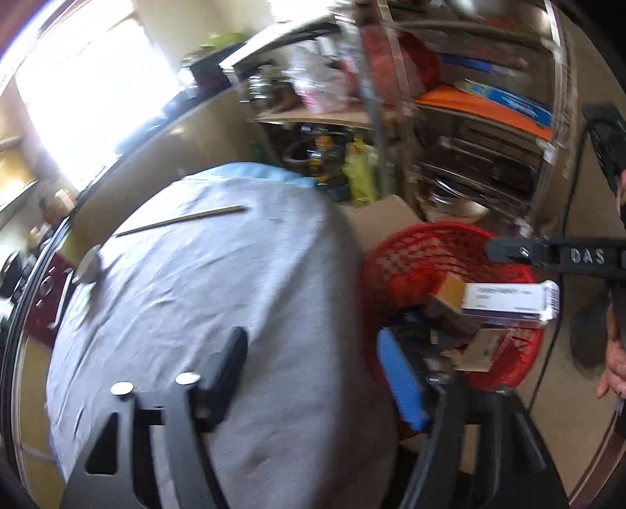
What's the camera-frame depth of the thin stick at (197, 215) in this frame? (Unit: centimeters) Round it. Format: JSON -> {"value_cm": 40}
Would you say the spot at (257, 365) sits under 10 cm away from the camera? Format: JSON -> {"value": false}
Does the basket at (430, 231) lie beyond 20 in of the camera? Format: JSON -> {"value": false}
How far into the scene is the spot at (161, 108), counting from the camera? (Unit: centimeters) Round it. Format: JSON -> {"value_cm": 118}
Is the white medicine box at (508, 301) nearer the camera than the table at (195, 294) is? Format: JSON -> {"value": true}
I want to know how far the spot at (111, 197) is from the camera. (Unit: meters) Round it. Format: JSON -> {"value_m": 1.06}
